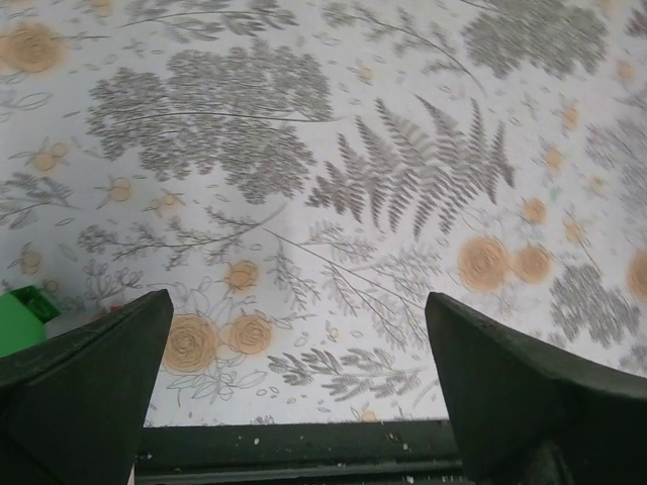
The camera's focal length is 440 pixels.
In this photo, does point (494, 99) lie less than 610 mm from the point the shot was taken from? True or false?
True.
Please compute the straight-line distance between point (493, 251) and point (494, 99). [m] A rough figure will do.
It's about 0.11 m.
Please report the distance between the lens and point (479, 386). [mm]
Looks like 106 mm.
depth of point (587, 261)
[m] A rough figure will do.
About 0.34 m from the camera.
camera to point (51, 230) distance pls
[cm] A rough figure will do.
About 26 cm.
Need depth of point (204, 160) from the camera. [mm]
That's 277 mm.
